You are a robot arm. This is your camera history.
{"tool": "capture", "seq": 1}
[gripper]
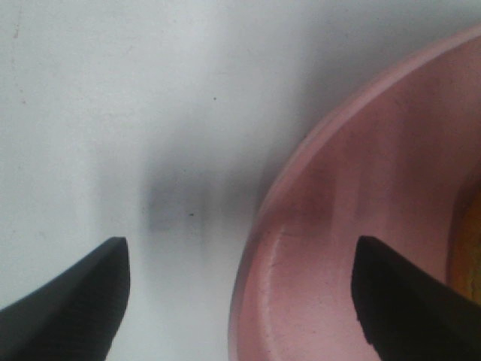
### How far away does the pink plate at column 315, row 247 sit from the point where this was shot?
Roughly 0.14 metres.

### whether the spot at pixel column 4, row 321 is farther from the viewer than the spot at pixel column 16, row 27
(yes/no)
No.

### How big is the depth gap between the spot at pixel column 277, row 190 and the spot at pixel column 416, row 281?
Roughly 0.05 metres.

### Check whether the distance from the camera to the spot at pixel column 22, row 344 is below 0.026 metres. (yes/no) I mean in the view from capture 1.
No.

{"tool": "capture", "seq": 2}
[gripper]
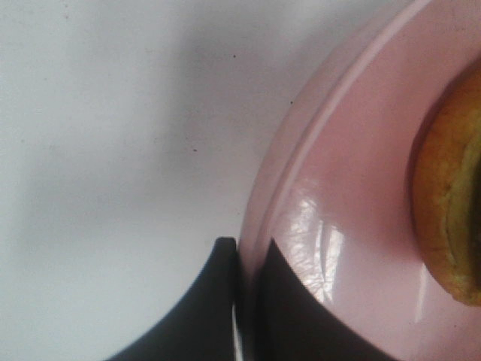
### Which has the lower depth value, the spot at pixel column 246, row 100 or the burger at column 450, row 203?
The burger at column 450, row 203.

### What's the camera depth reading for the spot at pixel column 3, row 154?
Roughly 0.14 metres.

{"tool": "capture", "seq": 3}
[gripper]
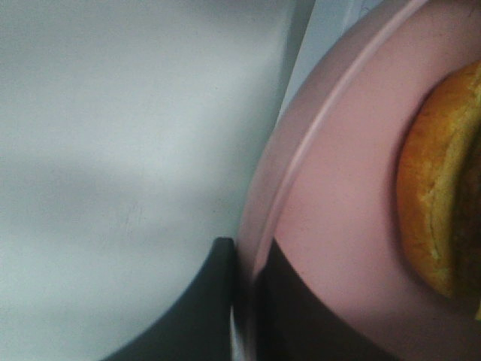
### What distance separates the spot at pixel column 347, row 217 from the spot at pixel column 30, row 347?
Roughly 0.15 metres.

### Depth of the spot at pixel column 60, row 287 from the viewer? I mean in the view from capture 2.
Roughly 0.16 metres.

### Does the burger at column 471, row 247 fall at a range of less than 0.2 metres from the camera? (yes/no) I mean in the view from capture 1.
Yes.

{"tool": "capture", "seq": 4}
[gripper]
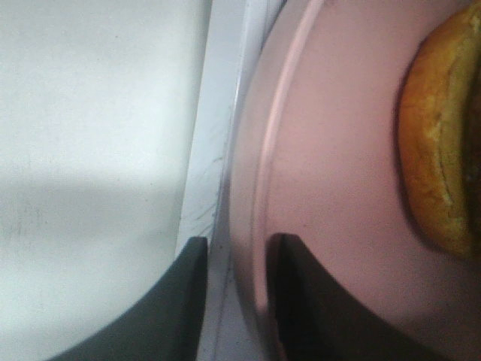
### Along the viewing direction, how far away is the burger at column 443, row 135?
Roughly 0.13 metres.

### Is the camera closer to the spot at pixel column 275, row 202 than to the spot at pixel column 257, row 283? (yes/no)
No.

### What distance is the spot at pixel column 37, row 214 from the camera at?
Roughly 0.14 metres.

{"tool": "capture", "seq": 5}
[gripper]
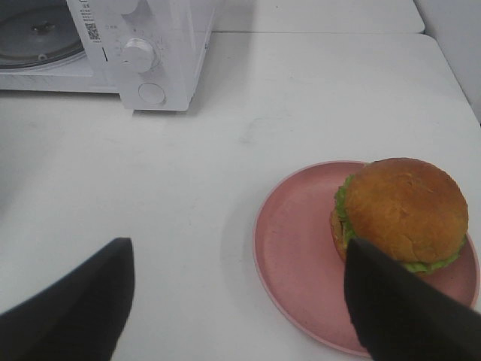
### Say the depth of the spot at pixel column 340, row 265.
Roughly 0.37 metres.

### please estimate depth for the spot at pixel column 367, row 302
Roughly 0.10 metres.

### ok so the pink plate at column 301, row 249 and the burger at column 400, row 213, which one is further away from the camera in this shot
The pink plate.

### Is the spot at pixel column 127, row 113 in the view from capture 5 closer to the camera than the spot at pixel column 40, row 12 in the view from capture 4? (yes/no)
No.

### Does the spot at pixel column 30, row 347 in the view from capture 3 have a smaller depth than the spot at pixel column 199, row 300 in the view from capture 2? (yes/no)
No.

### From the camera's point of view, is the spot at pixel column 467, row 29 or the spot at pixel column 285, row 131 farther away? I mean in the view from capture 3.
The spot at pixel column 467, row 29.

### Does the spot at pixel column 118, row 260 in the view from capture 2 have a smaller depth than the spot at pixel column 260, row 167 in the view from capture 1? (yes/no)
No.

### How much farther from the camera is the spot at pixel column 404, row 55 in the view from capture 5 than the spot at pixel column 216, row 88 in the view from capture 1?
0.50 metres.

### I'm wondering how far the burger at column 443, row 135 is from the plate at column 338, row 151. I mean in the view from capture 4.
Roughly 0.03 metres.

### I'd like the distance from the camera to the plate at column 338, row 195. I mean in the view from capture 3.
Roughly 0.14 metres.

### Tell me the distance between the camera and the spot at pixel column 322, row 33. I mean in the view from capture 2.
Roughly 0.18 metres.

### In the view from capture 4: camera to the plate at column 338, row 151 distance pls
Roughly 0.13 metres.

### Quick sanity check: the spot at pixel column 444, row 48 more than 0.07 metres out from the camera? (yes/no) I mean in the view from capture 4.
Yes.

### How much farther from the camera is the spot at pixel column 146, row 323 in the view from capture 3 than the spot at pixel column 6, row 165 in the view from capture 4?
0.07 metres.

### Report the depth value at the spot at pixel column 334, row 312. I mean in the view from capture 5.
Roughly 0.34 metres.

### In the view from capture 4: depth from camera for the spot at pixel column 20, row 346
Roughly 0.14 metres.

